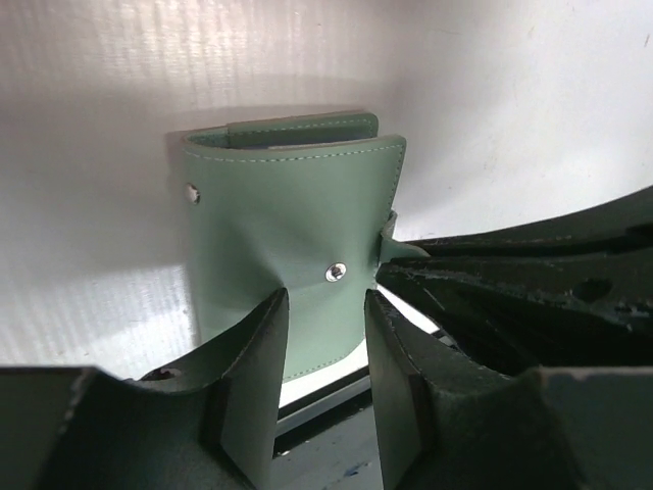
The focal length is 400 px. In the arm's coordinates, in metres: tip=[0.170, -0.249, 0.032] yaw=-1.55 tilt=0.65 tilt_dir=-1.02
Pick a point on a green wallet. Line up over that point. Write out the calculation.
Green wallet: pixel (291, 194)
Going straight down, the gripper lands at: (308, 278)
Gap right in the image ≈ -0.006 m
Gap up in the image ≈ 0.039 m
Image right, in the arm's axes = (cos(yaw), sin(yaw)) = (cos(-1.55), sin(-1.55)) = (0.021, -1.000)
Image up, in the arm's axes = (-sin(yaw), cos(yaw)) = (1.000, 0.021)
Move = gap right × image right + gap up × image up = -0.006 × (0.021, -1.000) + 0.039 × (1.000, 0.021) = (0.039, 0.007) m
Goal = tip + move = (0.170, -0.249) + (0.039, 0.007) = (0.209, -0.242) m
Length of the move = √(0.039² + 0.007²) = 0.040 m
Lined up before the move (within 0.02 m)? 0.040 ≥ 0.02, so no
